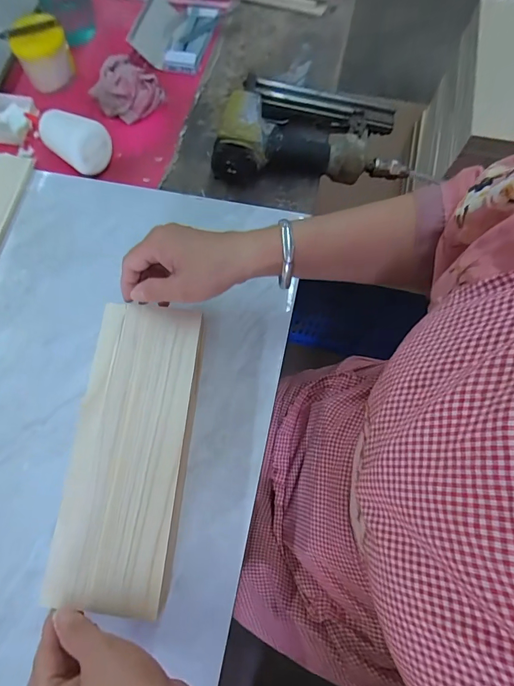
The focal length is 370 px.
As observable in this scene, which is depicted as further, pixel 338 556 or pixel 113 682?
pixel 338 556

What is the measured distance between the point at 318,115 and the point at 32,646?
2.351 feet

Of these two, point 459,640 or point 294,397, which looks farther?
point 294,397

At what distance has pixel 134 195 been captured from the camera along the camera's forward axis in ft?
1.653

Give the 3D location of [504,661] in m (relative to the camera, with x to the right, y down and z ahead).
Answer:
(0.097, 0.129, 0.151)

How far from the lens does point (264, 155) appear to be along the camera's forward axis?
19.77 inches

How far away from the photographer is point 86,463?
0.327m

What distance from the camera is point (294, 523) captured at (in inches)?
16.29

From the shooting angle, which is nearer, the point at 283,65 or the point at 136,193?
the point at 136,193

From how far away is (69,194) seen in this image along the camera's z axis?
49.3 centimetres

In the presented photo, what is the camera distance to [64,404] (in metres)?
0.397

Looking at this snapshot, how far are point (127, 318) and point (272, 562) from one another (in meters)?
0.330

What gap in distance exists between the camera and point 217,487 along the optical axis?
0.382 metres

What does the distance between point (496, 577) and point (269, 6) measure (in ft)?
2.739

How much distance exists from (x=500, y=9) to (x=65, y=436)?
0.885 meters

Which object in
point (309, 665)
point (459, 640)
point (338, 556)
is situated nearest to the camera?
point (459, 640)

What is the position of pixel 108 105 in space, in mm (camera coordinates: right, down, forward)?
(-227, -348, 566)

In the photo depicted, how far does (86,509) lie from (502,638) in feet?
0.989

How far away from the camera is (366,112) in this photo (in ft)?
1.848

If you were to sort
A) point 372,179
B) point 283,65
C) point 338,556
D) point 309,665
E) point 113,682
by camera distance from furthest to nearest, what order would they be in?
point 283,65
point 372,179
point 309,665
point 338,556
point 113,682

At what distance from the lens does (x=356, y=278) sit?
0.378 m

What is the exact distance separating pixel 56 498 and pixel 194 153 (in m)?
0.491

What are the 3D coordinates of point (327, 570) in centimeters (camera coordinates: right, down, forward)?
(6.8, 23.0, 36.3)
